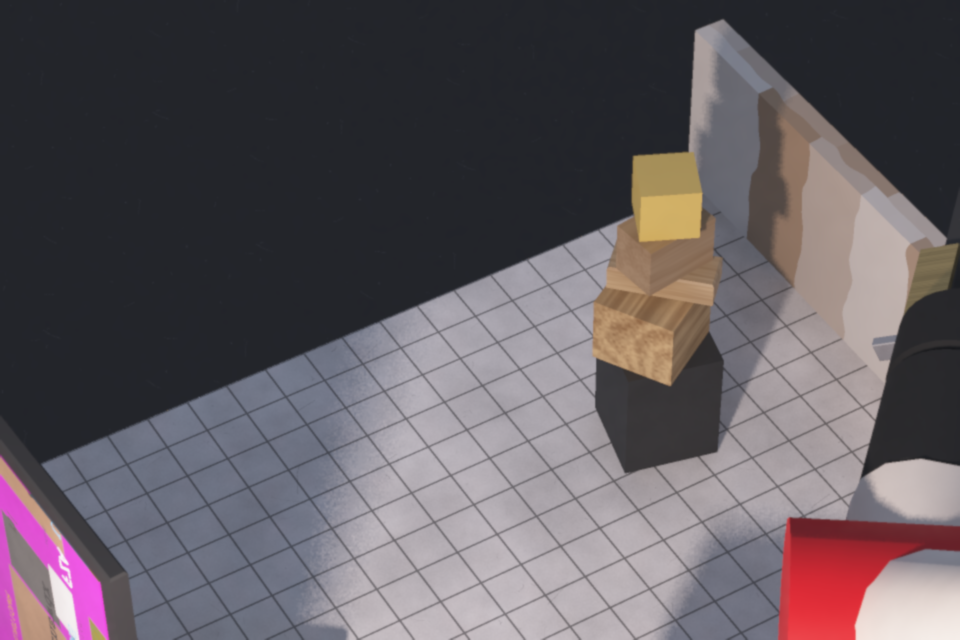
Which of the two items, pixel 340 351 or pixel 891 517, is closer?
pixel 891 517

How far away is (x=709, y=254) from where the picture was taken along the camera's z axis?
1651mm

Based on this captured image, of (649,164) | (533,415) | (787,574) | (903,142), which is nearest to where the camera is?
(787,574)

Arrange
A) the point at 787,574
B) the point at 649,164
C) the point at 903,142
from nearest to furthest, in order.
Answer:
the point at 787,574 < the point at 649,164 < the point at 903,142

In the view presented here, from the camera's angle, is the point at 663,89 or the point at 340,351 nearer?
the point at 340,351

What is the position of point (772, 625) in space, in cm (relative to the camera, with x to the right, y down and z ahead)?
(15.9, 16.6, 164.9)

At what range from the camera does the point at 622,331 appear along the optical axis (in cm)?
166.2

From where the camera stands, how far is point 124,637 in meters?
1.159

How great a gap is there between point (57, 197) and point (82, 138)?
94mm

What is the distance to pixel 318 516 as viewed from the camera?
1.707 m

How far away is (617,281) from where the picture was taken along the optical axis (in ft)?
5.442

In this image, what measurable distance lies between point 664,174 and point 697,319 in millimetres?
102

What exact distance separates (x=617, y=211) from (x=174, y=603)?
5.005 ft

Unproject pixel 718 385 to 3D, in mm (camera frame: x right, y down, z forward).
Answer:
(134, 37, 1698)

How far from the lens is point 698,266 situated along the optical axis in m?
1.651

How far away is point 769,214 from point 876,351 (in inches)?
14.13

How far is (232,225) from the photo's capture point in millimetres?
3123

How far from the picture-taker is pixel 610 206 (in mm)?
3138

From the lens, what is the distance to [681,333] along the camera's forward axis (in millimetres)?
1655

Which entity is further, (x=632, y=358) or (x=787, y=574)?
(x=632, y=358)

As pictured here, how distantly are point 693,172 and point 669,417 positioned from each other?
0.534ft

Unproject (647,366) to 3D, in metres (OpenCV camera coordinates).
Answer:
(0.092, 0.026, 1.670)

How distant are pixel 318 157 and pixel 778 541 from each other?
1.570m
